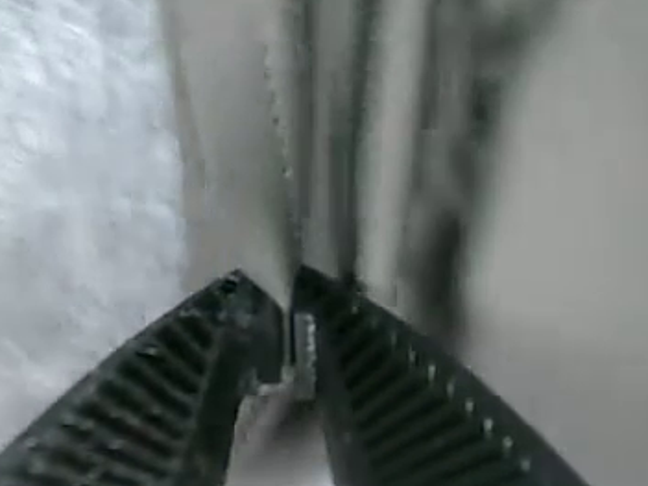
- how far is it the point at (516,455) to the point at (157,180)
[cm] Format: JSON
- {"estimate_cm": 8.4}
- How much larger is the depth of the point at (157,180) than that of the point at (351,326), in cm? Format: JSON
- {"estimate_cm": 3.0}
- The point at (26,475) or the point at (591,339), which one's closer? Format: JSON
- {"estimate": "point at (26,475)"}
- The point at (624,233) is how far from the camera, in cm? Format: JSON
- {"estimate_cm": 13.9}
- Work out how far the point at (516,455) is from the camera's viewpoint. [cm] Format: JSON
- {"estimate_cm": 9.3}
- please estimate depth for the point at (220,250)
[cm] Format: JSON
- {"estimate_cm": 15.0}
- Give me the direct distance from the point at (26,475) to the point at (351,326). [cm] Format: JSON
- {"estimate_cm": 4.7}
